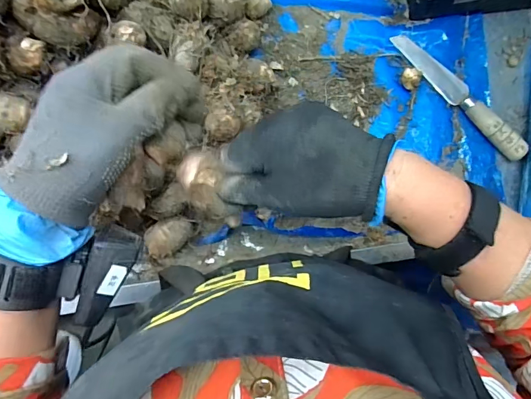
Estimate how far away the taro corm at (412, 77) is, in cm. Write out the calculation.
Edges: (411, 67), (411, 91)
Real span parallel to the image plane: about 2.8 cm
Span in pixels = 91 - 67 = 24 px
Focal length: about 400 px
Distance = focal length * real span / span in pixels = 400 * 2.8 / 24 = 46.7 cm
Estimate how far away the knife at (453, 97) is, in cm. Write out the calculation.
Edges: (395, 36), (524, 157)
Real span parallel to the image plane: about 21.1 cm
Span in pixels = sqrt((524 - 395)^2 + (157 - 36)^2) = 177 px
Distance = focal length * real span / span in pixels = 400 * 21.1 / 177 = 47.7 cm
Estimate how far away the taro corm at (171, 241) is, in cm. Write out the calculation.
Edges: (144, 244), (194, 226)
Real span parallel to the image plane: about 5.6 cm
Span in pixels = sqrt((194 - 144)^2 + (244 - 226)^2) = 53 px
Distance = focal length * real span / span in pixels = 400 * 5.6 / 53 = 42.3 cm
